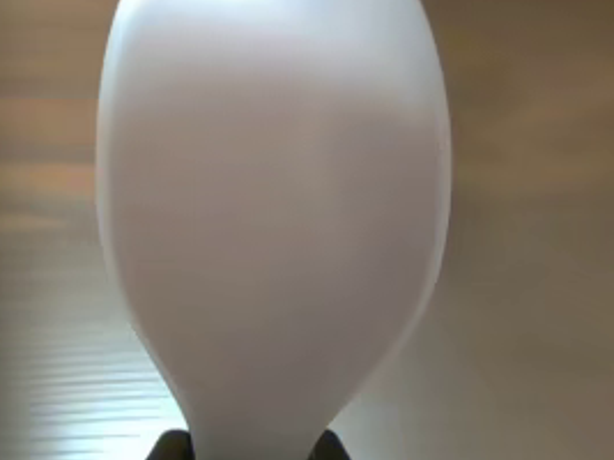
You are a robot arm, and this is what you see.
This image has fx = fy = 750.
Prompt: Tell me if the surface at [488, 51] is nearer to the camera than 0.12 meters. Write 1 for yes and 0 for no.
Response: 0

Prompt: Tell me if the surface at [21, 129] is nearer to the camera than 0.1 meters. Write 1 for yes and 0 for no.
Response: 0

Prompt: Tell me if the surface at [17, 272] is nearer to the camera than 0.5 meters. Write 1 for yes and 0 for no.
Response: 1

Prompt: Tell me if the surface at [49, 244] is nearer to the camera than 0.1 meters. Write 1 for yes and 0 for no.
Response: 0

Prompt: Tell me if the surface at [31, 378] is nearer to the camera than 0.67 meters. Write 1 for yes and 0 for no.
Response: 1

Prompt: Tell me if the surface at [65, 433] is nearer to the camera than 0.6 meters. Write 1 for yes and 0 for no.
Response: 1

